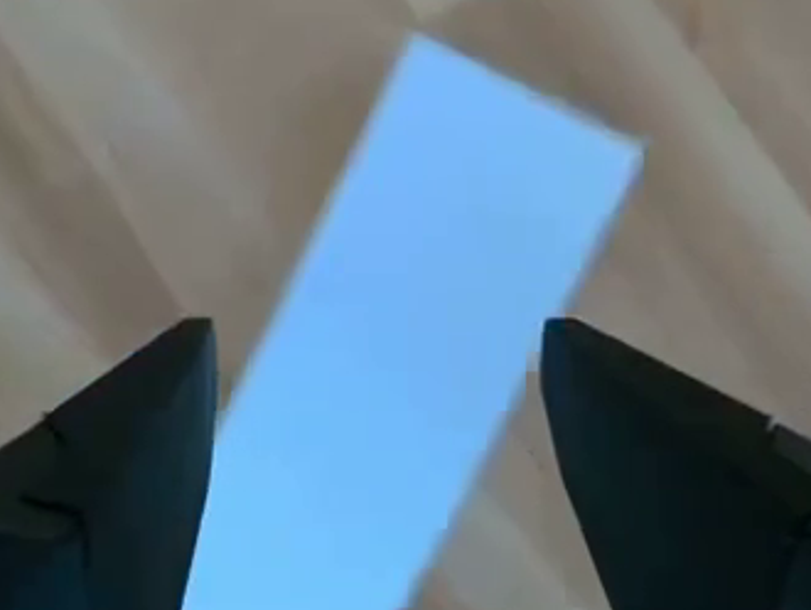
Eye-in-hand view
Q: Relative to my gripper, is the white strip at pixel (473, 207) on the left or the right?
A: right
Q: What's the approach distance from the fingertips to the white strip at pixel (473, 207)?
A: 2.0 cm
